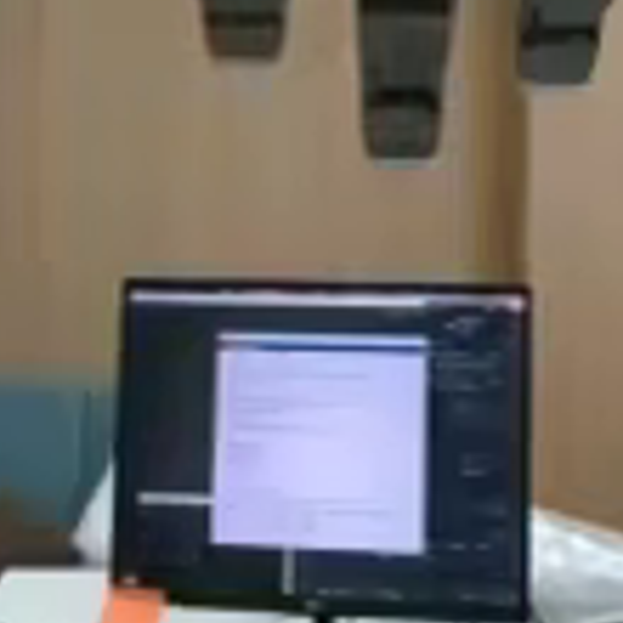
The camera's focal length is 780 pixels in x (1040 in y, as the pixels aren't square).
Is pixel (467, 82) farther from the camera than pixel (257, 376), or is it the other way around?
Pixel (467, 82)
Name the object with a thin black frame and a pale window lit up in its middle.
a computer monitor
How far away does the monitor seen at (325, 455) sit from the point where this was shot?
1.01 m
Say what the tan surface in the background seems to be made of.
It seems to be made of wood or a wood-look panel.
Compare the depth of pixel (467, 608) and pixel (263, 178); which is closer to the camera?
Pixel (467, 608)
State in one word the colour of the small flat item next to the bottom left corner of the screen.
Orange
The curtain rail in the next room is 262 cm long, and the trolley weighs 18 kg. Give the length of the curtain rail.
262 cm
